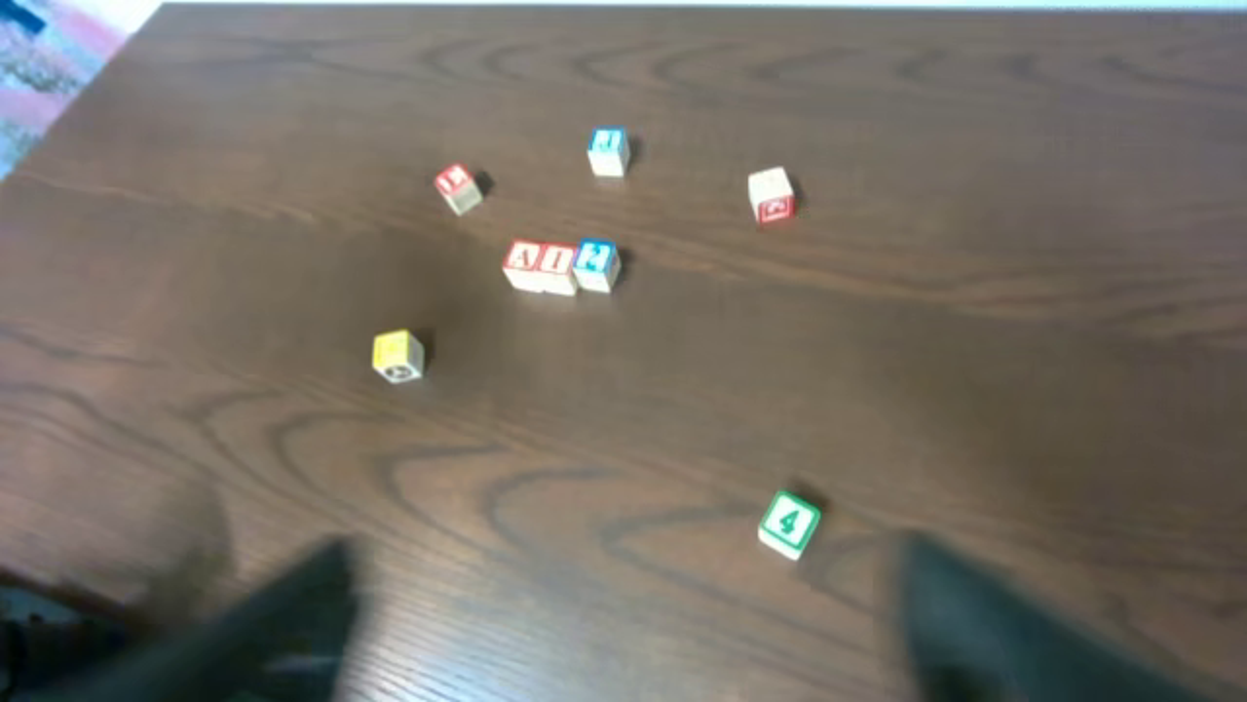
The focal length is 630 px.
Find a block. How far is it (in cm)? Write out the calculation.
Position in the image: (396, 348)
Opposite edges: (398, 330), (398, 383)
Span in the image = 383 - 330 = 53 px
Real span ~ 4.6 cm
Depth = focal length * real span / span in the image = 630 * 4.6 / 53 = 54.7 cm
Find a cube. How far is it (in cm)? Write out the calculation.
Position in the image: (790, 519)
Opposite edges: (775, 548), (802, 500)
Span in the image = sqrt((802 - 775)**2 + (548 - 500)**2) = 55 px
Real span ~ 3.4 cm
Depth = focal length * real span / span in the image = 630 * 3.4 / 55 = 38.9 cm
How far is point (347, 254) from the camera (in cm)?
62.0
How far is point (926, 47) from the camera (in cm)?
59.8
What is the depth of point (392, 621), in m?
0.448
